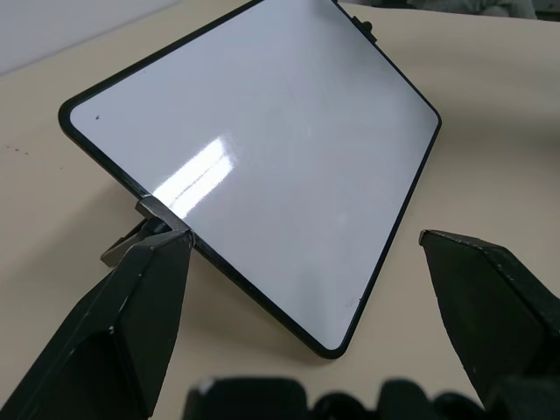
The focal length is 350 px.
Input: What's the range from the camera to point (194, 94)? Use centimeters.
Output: 20.6 cm
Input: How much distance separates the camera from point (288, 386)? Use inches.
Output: 2.0 in
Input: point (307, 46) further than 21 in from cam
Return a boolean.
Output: false
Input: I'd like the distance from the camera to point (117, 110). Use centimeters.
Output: 17.6 cm
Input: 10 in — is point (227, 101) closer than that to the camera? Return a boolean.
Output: true
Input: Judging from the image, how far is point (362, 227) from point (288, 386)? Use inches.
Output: 7.8 in
